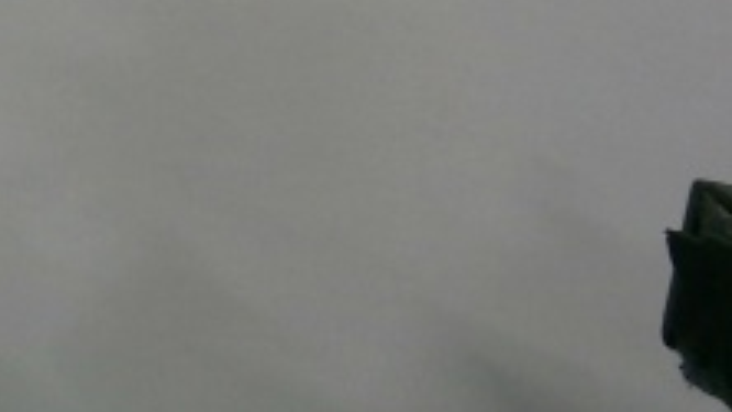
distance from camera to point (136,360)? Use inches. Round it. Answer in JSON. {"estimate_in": 5}
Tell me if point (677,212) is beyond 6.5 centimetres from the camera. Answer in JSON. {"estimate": true}
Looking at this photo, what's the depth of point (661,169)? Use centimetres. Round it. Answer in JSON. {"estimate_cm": 15}
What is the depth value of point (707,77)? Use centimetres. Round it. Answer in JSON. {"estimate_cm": 16}
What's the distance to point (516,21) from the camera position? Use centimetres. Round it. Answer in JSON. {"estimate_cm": 16}
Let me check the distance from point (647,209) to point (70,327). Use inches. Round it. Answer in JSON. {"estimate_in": 4}
